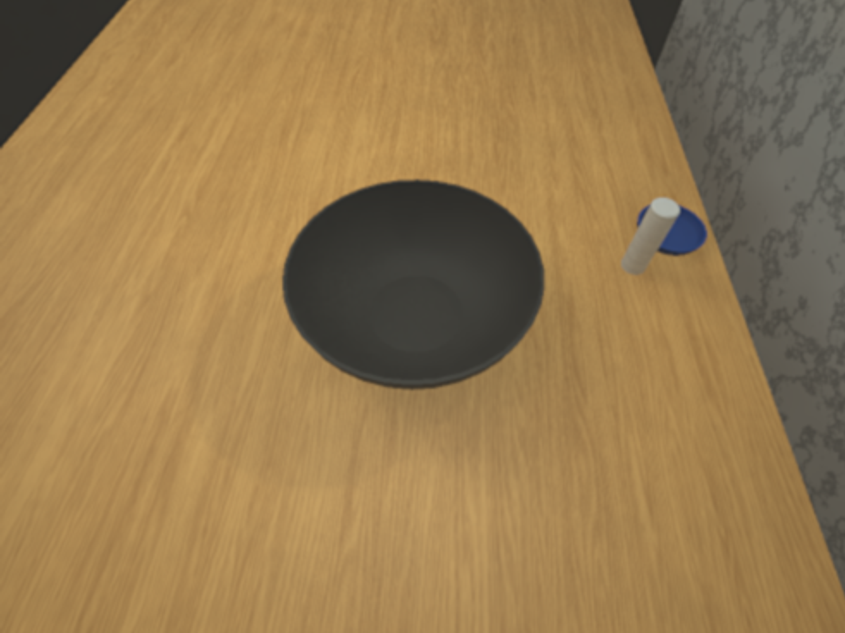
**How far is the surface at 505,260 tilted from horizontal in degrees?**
56°

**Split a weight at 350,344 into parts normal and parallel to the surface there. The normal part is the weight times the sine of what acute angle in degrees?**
52°

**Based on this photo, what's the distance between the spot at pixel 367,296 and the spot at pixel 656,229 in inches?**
9.8 in

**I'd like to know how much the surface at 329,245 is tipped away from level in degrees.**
61°

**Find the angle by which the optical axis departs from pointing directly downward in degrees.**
34°

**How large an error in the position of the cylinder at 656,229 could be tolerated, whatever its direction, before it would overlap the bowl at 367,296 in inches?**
4.0 in

